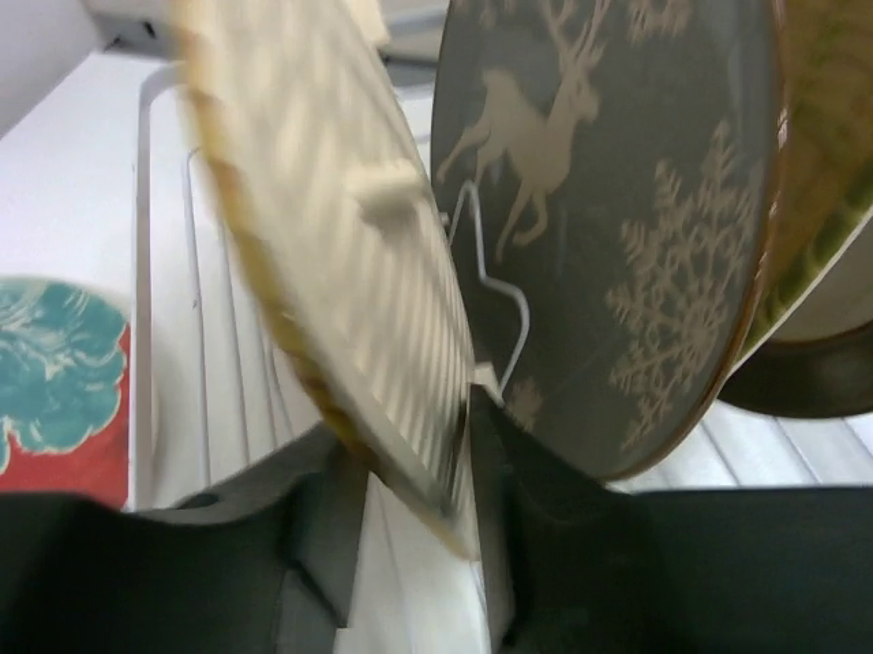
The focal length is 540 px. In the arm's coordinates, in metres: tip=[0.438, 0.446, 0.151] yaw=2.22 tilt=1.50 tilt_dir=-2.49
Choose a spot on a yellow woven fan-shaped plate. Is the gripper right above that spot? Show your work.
Yellow woven fan-shaped plate: at (315, 245)
Spot straight below the gripper: (420, 400)
Error right in the picture ≈ -0.006 m
Error up in the picture ≈ -0.019 m, after correcting for the viewing angle (in raw pixels, the point is above the landing spot)
Picture right, in the arm's axes = (cos(yaw), sin(yaw)) = (cos(2.22), sin(2.22)) = (-0.605, 0.797)
Picture up, in the arm's axes = (-sin(yaw), cos(yaw)) = (-0.797, -0.605)
Move = error right × picture right + error up × picture up = -0.006 × (-0.605, 0.797) + (-0.019) × (-0.797, -0.605) = (0.019, 0.007) m
Target = tip + move = (0.438, 0.446) + (0.019, 0.007) = (0.457, 0.453) m
Length of the move = √(0.019² + 0.007²) = 0.02025 m
Lined up (within 0.02 m)? 0.02025 ≥ 0.02, so no
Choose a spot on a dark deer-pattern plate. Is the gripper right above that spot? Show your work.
Dark deer-pattern plate: at (628, 232)
Spot straight below the gripper: (420, 400)
Error right in the picture ≈ 0.063 m
Error up in the picture ≈ 0.043 m
Picture right, in the arm's axes = (cos(yaw), sin(yaw)) = (cos(2.22), sin(2.22)) = (-0.605, 0.797)
Picture up, in the arm's axes = (-sin(yaw), cos(yaw)) = (-0.797, -0.605)
Move = error right × picture right + error up × picture up = 0.063 × (-0.605, 0.797) + 0.043 × (-0.797, -0.605) = (-0.072, 0.024) m
Target = tip + move = (0.438, 0.446) + (-0.072, 0.024) = (0.366, 0.470) m
Length of the move = √((-0.072)² + 0.024²) = 0.076 m
Lined up (within 0.02 m)? 0.076 ≥ 0.02, so no
